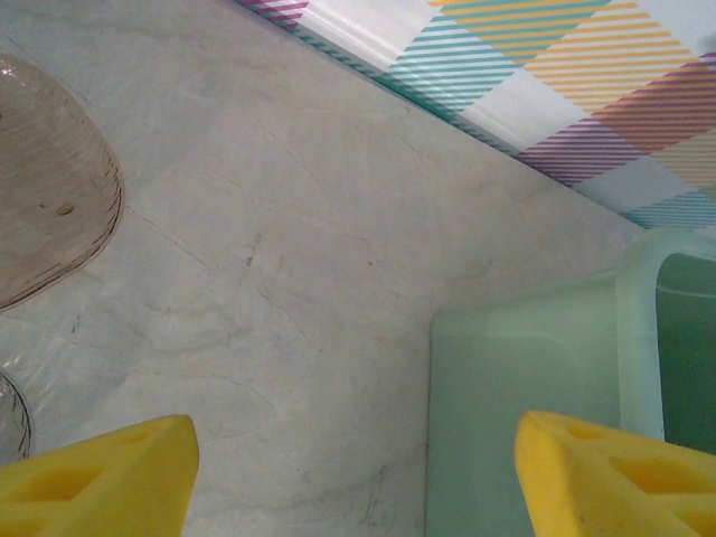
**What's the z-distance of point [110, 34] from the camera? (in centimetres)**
29.8

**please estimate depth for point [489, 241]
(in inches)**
16.7

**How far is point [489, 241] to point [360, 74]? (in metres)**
0.196

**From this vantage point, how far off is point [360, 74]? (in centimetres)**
39.6

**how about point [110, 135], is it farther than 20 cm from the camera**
Yep.

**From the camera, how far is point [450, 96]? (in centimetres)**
41.7

